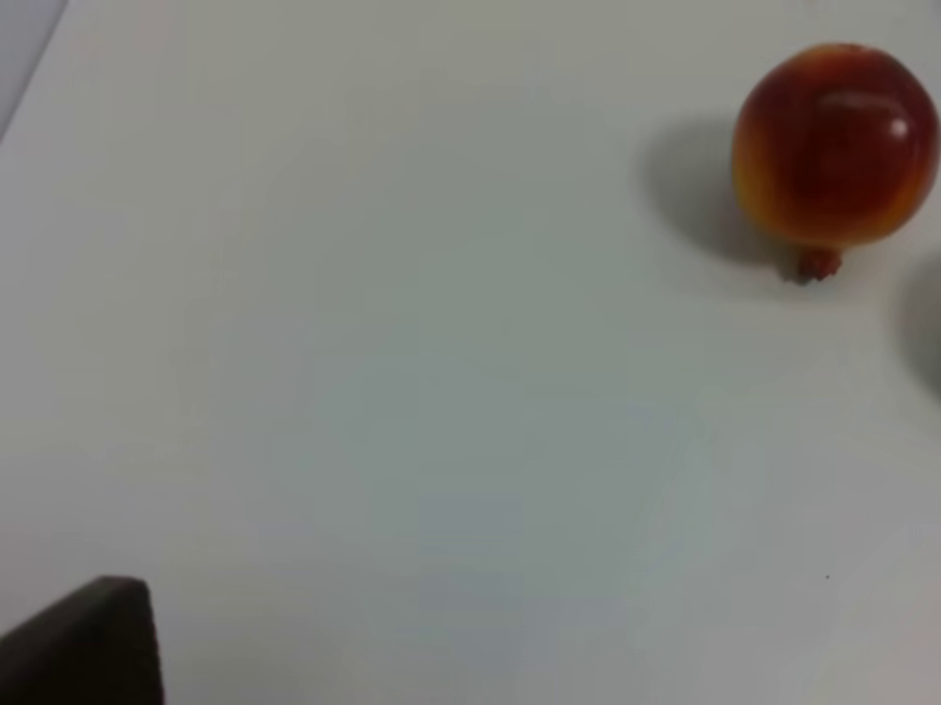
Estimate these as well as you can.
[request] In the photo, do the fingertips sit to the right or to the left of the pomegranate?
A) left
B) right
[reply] A
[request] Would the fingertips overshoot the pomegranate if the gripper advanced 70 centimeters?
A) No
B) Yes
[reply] B
